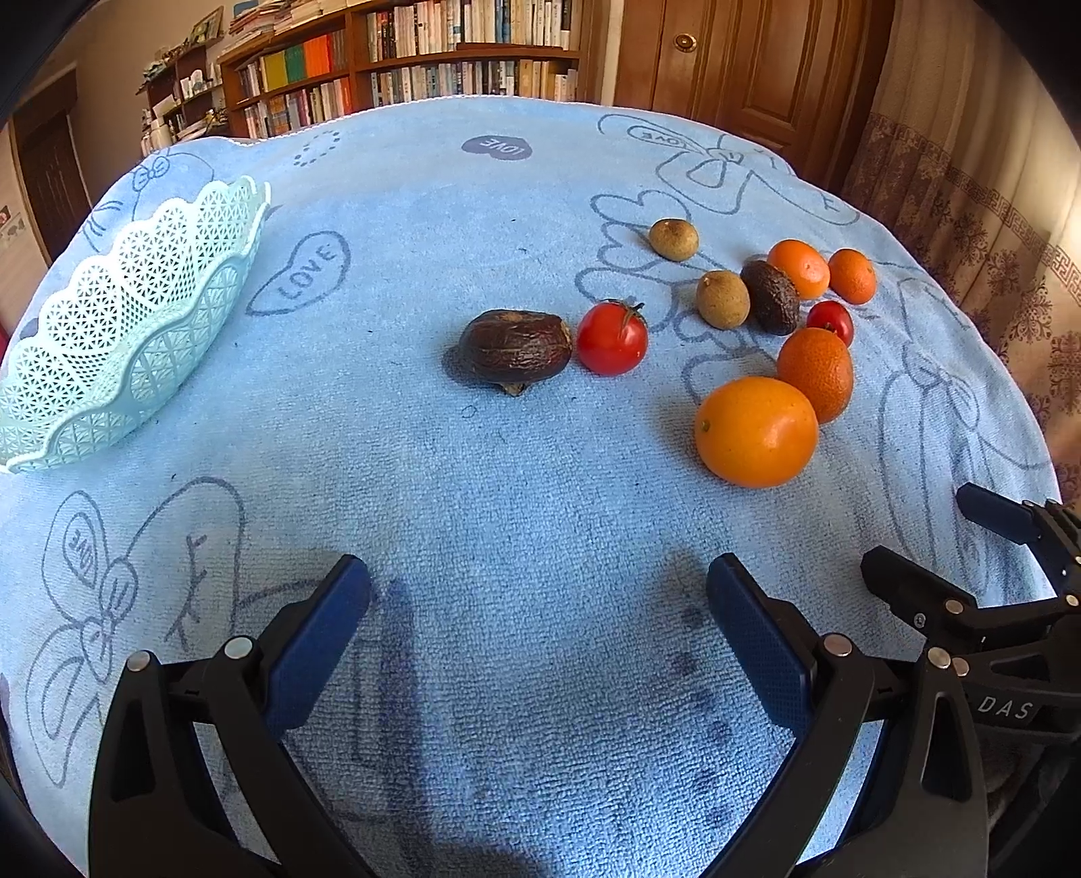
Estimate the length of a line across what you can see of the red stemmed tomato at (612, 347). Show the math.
Physical size ≈ 2.8 cm
Edges: (612, 300), (612, 375)
Size in the image = 375 − 300 = 75 px
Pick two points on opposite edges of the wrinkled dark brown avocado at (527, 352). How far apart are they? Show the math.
Physical size ≈ 3.8 cm
Edges: (458, 348), (570, 356)
Size in the image = √((570 − 458)² + (356 − 348)²) = 112 px
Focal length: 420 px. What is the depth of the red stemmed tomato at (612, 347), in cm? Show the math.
Depth = focal length × physical size ÷ size in the image = 420 × 2.8 ÷ 75 = 15.7 cm
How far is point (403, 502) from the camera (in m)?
0.123
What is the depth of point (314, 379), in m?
0.150
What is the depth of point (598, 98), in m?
0.996
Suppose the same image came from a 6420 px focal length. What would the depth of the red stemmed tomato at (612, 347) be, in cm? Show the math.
Depth = focal length × physical size ÷ size in the image = 6420 × 2.8 ÷ 75 = 239.7 cm
